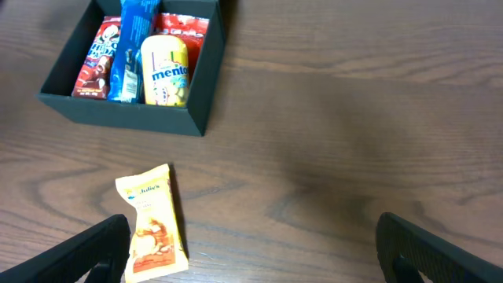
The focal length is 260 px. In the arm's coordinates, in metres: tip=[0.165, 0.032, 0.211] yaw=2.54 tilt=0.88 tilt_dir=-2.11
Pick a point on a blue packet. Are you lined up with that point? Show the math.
Blue packet: pixel (138, 12)
Spot straight below the gripper: (262, 253)
Offset right in the picture ≈ -0.160 m
Offset up in the picture ≈ 0.291 m
Picture right, in the arm's axes = (cos(yaw), sin(yaw)) = (cos(2.54), sin(2.54)) = (-0.824, 0.566)
Picture up, in the arm's axes = (-sin(yaw), cos(yaw)) = (-0.566, -0.824)
Move = offset right · picture right + offset up · picture up = -0.160 · (-0.824, 0.566) + 0.291 · (-0.566, -0.824) = (-0.033, -0.330) m
Target = tip + move = (0.165, 0.032) + (-0.033, -0.330) = (0.132, -0.298) m
Distance to move = √((-0.033)² + (-0.330)²) = 0.332 m
Lined up (within 0.02 m)? 0.332 ≥ 0.02, so no
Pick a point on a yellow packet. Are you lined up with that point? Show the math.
Yellow packet: pixel (158, 259)
Spot straight below the gripper: (262, 253)
Offset right in the picture ≈ -0.115 m
Offset up in the picture ≈ -0.007 m
Picture right, in the arm's axes = (cos(yaw), sin(yaw)) = (cos(2.54), sin(2.54)) = (-0.824, 0.566)
Picture up, in the arm's axes = (-sin(yaw), cos(yaw)) = (-0.566, -0.824)
Move = offset right · picture right + offset up · picture up = -0.115 · (-0.824, 0.566) + (-0.007) · (-0.566, -0.824) = (0.099, -0.059) m
Target = tip + move = (0.165, 0.032) + (0.099, -0.059) = (0.264, -0.027) m
Distance to move = √(0.099² + (-0.059)²) = 0.115 m
Lined up (within 0.02 m)? 0.115 ≥ 0.02, so no
